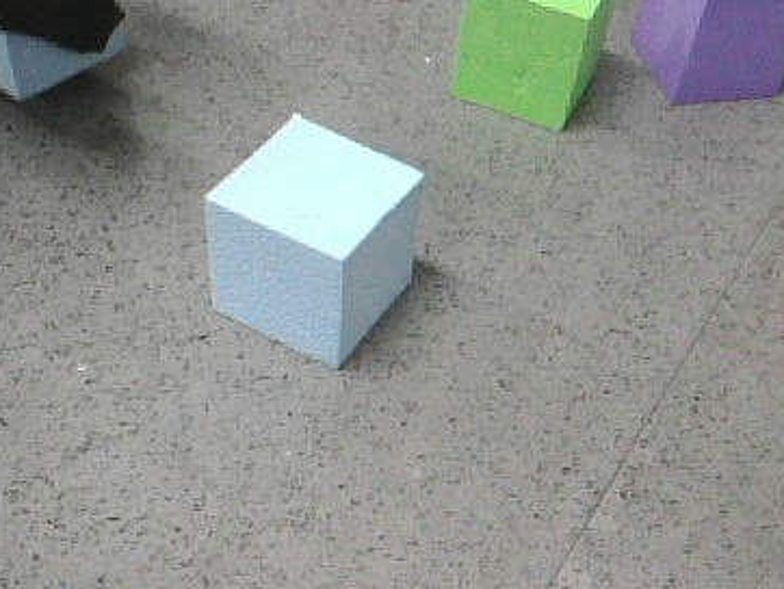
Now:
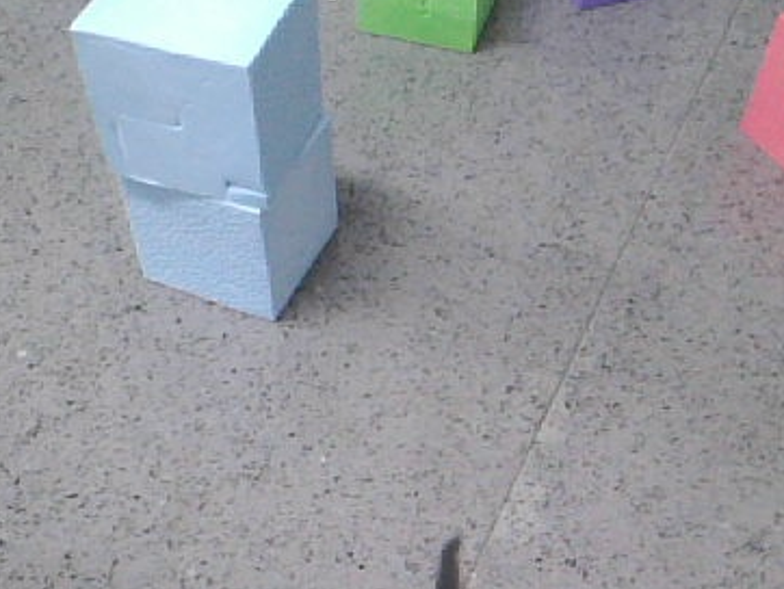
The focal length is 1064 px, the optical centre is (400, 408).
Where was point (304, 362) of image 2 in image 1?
[361, 415]
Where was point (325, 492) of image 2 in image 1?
[369, 550]
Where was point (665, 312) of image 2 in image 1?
[731, 415]
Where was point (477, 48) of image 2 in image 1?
[566, 128]
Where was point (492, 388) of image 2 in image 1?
[548, 467]
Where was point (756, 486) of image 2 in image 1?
out of view
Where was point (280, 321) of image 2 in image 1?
[342, 370]
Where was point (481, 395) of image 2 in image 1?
[537, 472]
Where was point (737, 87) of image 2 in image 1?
out of view
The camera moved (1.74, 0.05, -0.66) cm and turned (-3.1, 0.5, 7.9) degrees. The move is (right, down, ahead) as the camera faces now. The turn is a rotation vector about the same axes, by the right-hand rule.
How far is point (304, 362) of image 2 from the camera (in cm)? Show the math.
Match in image 1: (361, 415)
Lens distortion: small
Without the rotation = (361, 415) rotated by (3.1, -0.5, -7.9) degrees = (349, 364)
Shift in x = 349 − 304 = 45 px
Pixels from centre = 349 − 400 = -51 px
Depth = (focal length × move right − pixels from centre × move ahead) / shift = (1064 × 1.74 − (-51) × (-0.66)) / 45 = (1851.36 − 33.66) / 45 = 1817.7 / 45 = 40.4 cm
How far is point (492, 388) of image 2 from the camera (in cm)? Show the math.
Match in image 1: (548, 467)
Lens distortion: small
Without the rotation = (548, 467) rotated by (3.1, -0.5, -7.9) degrees = (541, 389)
Shift in x = 541 − 492 = 49 px
Pixels from centre = 541 − 400 = 141 px
Depth = (focal length × move right − pixels from centre × move ahead) / shift = (1064 × 1.74 − 141 × (-0.66)) / 49 = (1851.36 − (-93.06)) / 49 = 1944.42 / 49 = 39.7 cm
